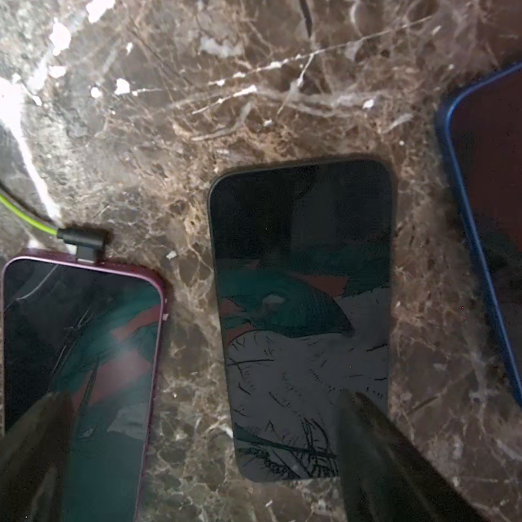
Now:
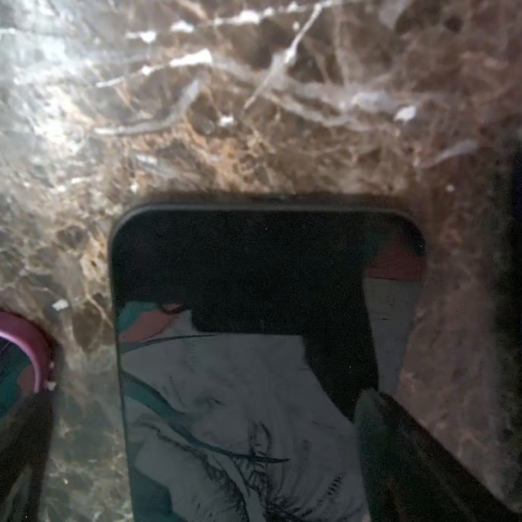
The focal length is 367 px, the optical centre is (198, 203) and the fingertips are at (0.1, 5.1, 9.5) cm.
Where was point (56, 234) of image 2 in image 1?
[169, 207]
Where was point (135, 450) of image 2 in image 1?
[227, 353]
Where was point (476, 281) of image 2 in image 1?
[429, 198]
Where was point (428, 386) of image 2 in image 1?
[414, 275]
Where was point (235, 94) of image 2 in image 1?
[271, 107]
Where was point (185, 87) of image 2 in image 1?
[243, 107]
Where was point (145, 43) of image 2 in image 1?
[219, 86]
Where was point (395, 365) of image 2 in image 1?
[390, 263]
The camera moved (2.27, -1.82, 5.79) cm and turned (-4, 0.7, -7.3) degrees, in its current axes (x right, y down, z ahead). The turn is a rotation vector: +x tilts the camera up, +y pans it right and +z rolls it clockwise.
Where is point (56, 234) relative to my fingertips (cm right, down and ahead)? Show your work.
Match in image 1: (169, 207)
Lens distortion: small
Corrected for the turn = (169, 207) rotated by (4, -0.7, 7.3) degrees = (166, 177)
Parallax in x = 166 - 56 = 110 px
Pixels from centre = 166 - 198 = -32 px
Depth = (focal length × move right - pixels from centre × move ahead) / parallax = (367 × 2.27 - (-32) × 5.79) / 110 = (833.09 - (-185.28)) / 110 = 1018.37 / 110 = 9.3 cm
Right of the camera = (x - centre x) × depth / focal length = (56 - 198) × 9.3 / 367 = -3.6 cm
Down from the camera = (y - centre y) × depth / focal length = (234 - 203) × 9.3 / 367 = 0.8 cm
Offset = (right, down, depth) - fingertips = (-3.6, 0.8, 9.3) - (0.1, 5.1, 9.5) = (-3.7, -4.3, -0.2) cm
Between the fingers? no
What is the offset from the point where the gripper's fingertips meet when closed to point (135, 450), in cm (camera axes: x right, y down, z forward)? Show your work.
Match in image 1: (227, 353)
Lens distortion: small
Corrected for the turn = (227, 353) rotated by (4, -0.7, 7.3) degrees = (205, 326)
Parallax in y = 326 - 450 = -124 px
Pixels from centre = 326 - 203 = 123 px
Depth = (focal length × move down - pixels from centre × move ahead) / parallax = (367 × (-1.82) - 123 × 5.79) / (-124) = (-667.94 - 712.17) / (-124) = -1380.11 / (-124) = 11.1 cm
Right of the camera ≈ -1.9 cm
Down from the camera ≈ 7.0 cm
Offset = (right, down, depth) - fingertips = (-1.9, 7.0, 11.1) - (0.1, 5.1, 9.5) = (-2.0, 1.9, 1.6) cm
Between the fingers? no
